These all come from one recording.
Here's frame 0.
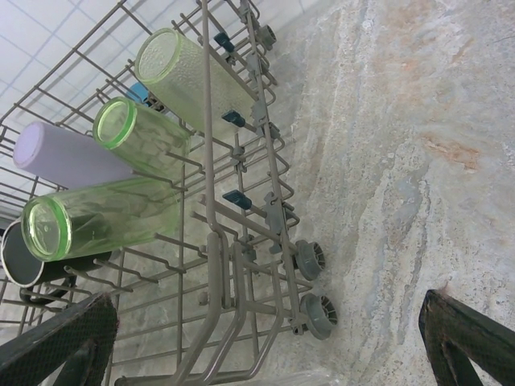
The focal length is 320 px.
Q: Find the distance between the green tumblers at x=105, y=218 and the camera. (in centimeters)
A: 31.2
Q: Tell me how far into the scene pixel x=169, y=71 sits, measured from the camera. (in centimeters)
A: 27.5
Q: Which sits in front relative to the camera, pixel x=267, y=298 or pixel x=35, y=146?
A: pixel x=267, y=298
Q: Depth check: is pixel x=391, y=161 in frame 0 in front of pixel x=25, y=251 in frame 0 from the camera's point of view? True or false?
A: True.
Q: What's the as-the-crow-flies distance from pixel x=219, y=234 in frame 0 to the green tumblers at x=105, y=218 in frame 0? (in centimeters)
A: 19.8
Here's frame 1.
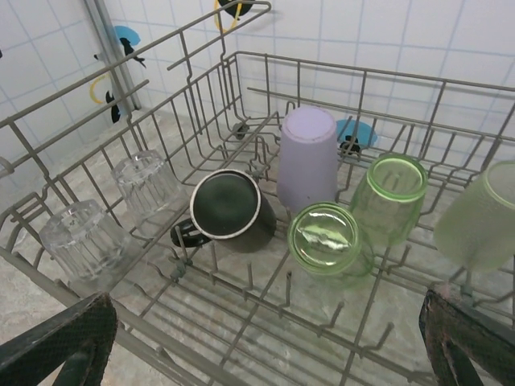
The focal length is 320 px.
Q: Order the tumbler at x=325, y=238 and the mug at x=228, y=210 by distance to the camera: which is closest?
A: tumbler
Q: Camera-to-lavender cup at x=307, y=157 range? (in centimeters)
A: 34.9
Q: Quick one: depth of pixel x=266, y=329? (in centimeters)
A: 36.0
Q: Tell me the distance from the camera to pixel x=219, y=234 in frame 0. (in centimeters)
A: 16.4
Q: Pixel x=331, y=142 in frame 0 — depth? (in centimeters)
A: 33.7
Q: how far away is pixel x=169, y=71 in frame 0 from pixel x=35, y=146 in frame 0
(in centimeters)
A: 19.7
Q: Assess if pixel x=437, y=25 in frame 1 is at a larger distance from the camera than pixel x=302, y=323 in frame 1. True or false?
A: True.
